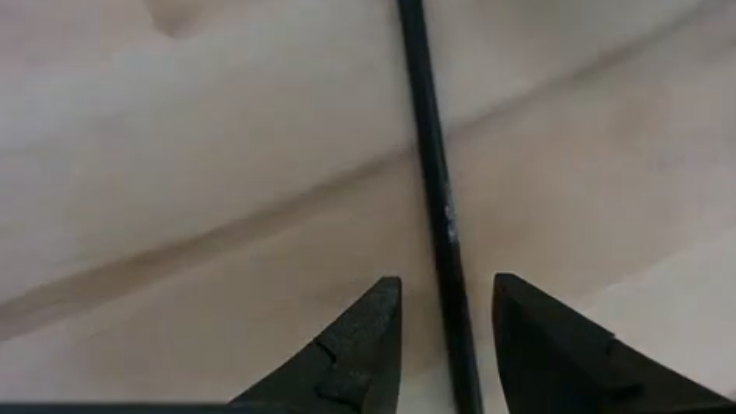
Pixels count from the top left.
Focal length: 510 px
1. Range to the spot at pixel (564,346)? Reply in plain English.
The estimated depth of the spot at pixel (564,346) from the camera is 0.070 meters.
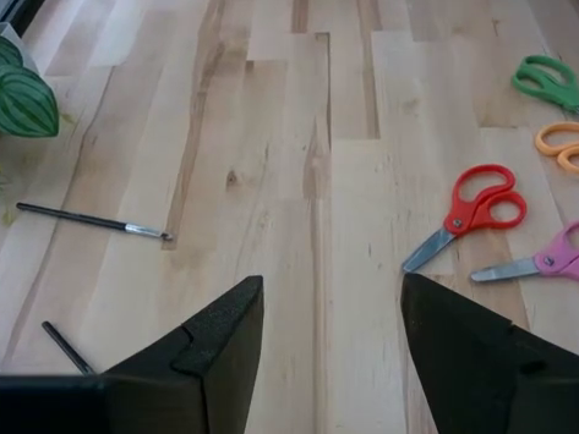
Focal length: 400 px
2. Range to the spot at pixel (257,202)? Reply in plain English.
The estimated depth of the spot at pixel (257,202) from the camera is 0.321 meters.
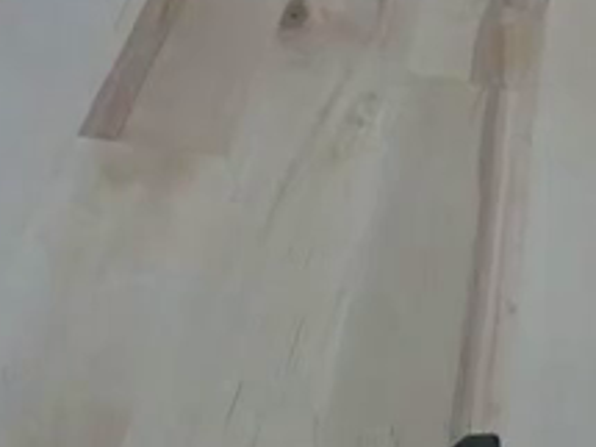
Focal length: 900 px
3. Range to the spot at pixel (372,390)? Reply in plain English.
The estimated depth of the spot at pixel (372,390) from the camera is 0.222 meters.
